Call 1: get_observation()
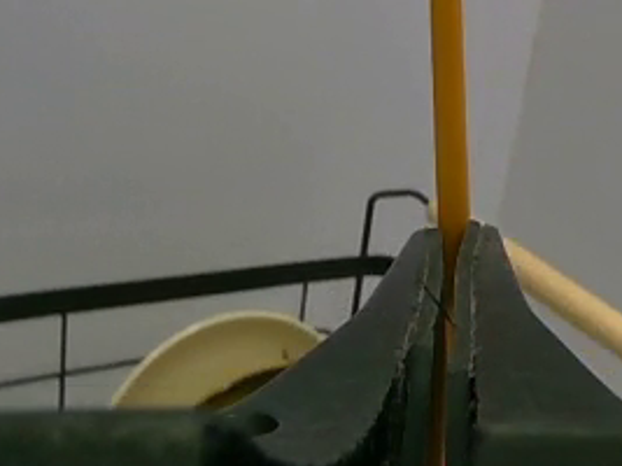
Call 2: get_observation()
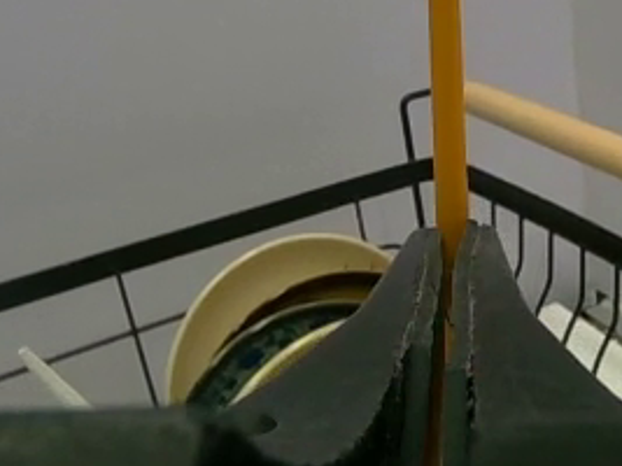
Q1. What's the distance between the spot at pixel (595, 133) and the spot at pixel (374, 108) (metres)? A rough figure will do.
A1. 0.22

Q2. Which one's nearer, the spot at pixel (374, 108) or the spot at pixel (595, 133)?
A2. spot at pixel (595, 133)

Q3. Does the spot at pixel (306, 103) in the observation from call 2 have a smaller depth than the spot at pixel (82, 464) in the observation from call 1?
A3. no

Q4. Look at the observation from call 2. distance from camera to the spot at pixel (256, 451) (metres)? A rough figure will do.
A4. 0.04

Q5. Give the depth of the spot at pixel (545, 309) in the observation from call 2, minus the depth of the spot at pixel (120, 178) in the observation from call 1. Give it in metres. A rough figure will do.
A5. 0.10

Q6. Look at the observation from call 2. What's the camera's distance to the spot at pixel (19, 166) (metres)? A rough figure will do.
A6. 0.55

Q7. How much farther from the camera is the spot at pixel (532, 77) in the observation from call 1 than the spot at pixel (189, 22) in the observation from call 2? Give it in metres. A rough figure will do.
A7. 0.11

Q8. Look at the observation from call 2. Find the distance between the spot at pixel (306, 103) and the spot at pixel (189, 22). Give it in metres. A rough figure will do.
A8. 0.09

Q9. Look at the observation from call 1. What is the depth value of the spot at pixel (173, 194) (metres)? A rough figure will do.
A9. 0.58

